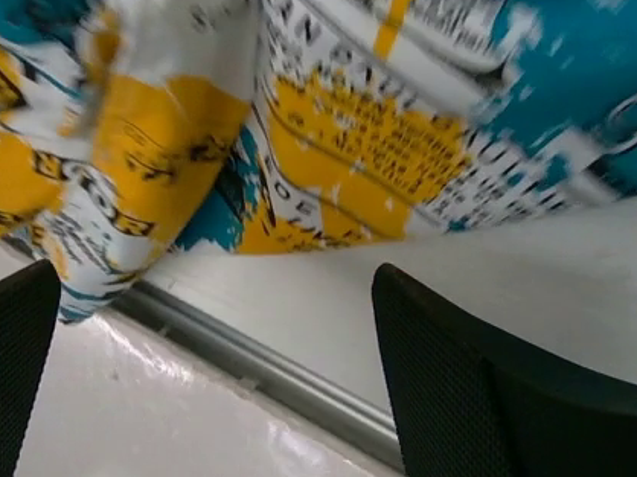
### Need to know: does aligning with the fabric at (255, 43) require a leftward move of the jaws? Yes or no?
no

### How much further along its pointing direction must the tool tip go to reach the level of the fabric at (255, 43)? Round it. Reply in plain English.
The fabric at (255, 43) lies ahead of the gripper tips, along the gripper axis, by 3 in.

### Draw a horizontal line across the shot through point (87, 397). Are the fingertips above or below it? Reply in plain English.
The fingertips appear above point (87, 397) in the shot.

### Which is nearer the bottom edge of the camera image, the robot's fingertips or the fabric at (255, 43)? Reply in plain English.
The robot's fingertips are nearer the bottom of the camera image than the fabric at (255, 43).

